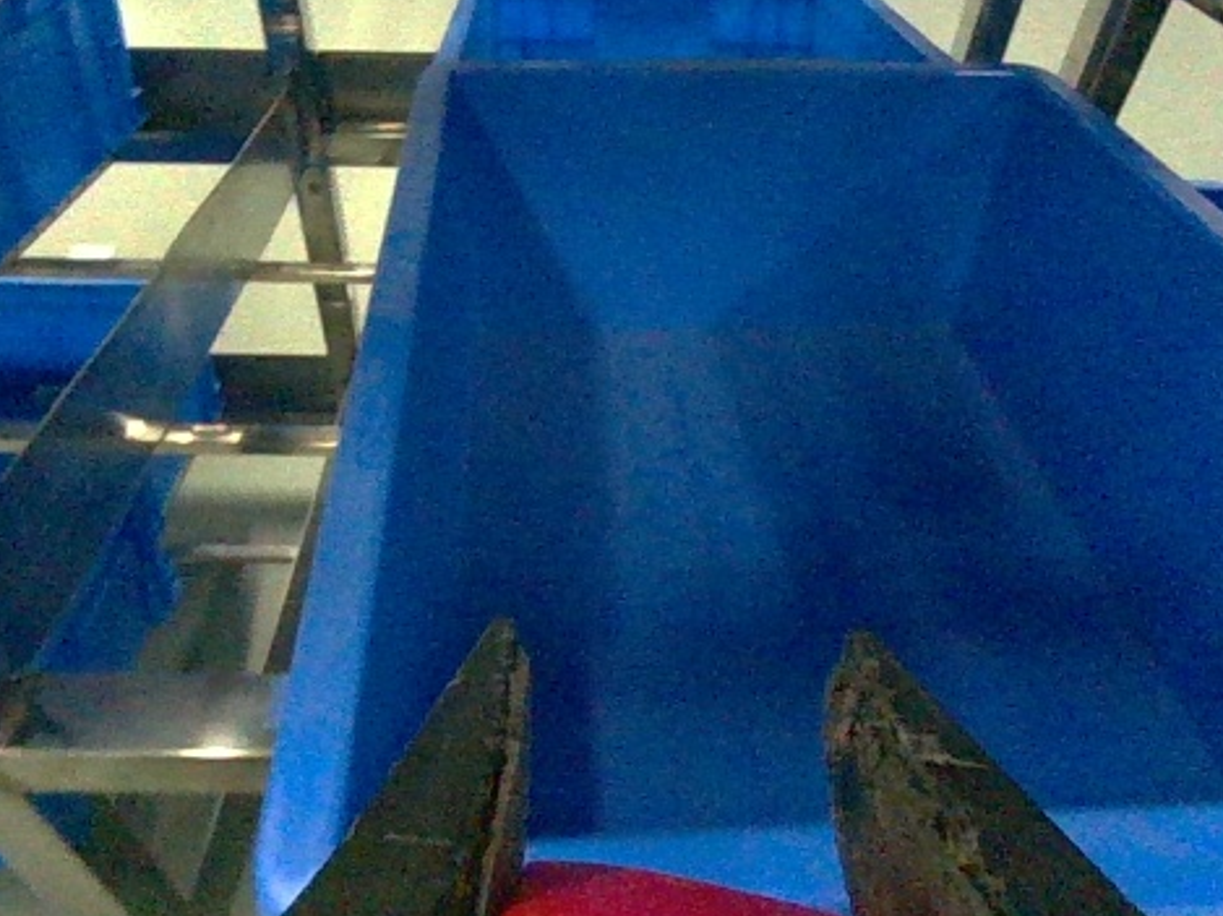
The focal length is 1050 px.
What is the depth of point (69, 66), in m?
0.862
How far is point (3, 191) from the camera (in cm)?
75.9
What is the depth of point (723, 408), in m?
0.608
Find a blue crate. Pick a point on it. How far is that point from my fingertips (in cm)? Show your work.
Where the fingertips would meet: pixel (670, 659), depth ≈ 10.1 cm
Blue crate: pixel (538, 1), depth ≈ 96.3 cm
Ahead = object depth − fingertip depth = 96.3 − 10.1 = 86.2 cm
Right of the fingertips ≈ -4.5 cm
Down from the fingertips ≈ -41.3 cm
Distance = √(ahead² + right² + down²) = √(86.2² + (-4.5)² + (-41.3)²) = 95.7 cm
